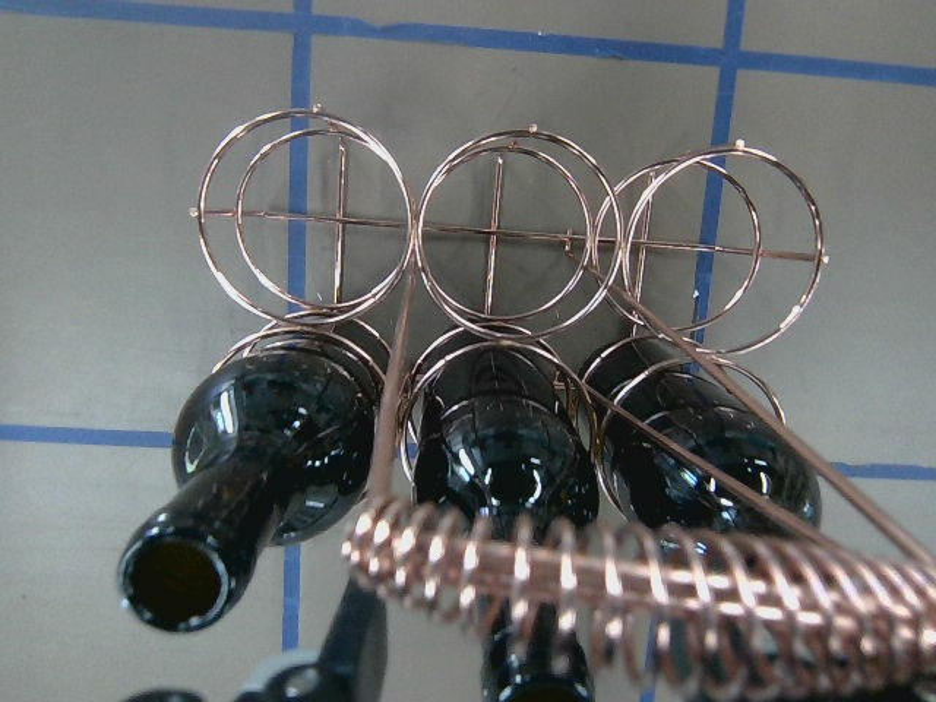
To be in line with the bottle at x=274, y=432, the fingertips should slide 7.6cm to the left.
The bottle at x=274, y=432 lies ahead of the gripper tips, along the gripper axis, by 6.3cm.
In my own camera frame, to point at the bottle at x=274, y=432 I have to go up.
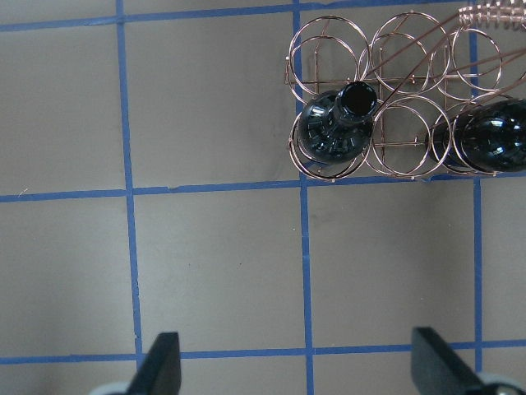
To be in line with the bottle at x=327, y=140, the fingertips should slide 4.5cm to the right.
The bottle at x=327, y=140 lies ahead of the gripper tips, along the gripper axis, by 19.7cm.
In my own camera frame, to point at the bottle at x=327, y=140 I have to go up.
